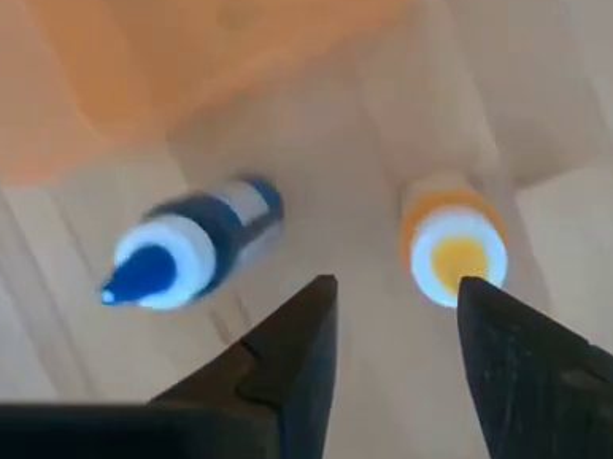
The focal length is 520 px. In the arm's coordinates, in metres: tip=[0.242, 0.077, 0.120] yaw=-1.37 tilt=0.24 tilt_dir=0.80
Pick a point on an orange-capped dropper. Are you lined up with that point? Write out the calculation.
Orange-capped dropper: at (451, 237)
Spot straight below the gripper: (412, 253)
Offset right in the image ≈ 0.011 m
Offset up in the image ≈ 0.005 m
Image right, in the arm's axes = (cos(yaw), sin(yaw)) = (cos(-1.37), sin(-1.37)) = (0.199, -0.980)
Image up, in the arm's axes = (-sin(yaw), cos(yaw)) = (0.980, 0.199)
Move = offset right × image right + offset up × image up = 0.011 × (0.199, -0.980) + 0.005 × (0.980, 0.199) = (0.007, -0.010) m
Target = tip + move = (0.242, 0.077) + (0.007, -0.010) = (0.249, 0.067) m
Length of the move = √(0.007² + (-0.010)²) = 0.012 m
Lined up (within 0.02 m)? 0.012 < 0.02, so yes
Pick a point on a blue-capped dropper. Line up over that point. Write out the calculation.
Blue-capped dropper: at (185, 248)
Spot straight below the gripper: (412, 253)
Offset right in the image ≈ -0.067 m
Offset up in the image ≈ -0.001 m
Image right, in the arm's axes = (cos(yaw), sin(yaw)) = (cos(-1.37), sin(-1.37)) = (0.199, -0.980)
Image up, in the arm's axes = (-sin(yaw), cos(yaw)) = (0.980, 0.199)
Move = offset right × image right + offset up × image up = -0.067 × (0.199, -0.980) + (-0.001) × (0.980, 0.199) = (-0.014, 0.065) m
Target = tip + move = (0.242, 0.077) + (-0.014, 0.065) = (0.228, 0.142) m
Length of the move = √((-0.014)² + 0.065²) = 0.066 m
Lined up before moving (within 0.02 m)? 0.066 ≥ 0.02, so no
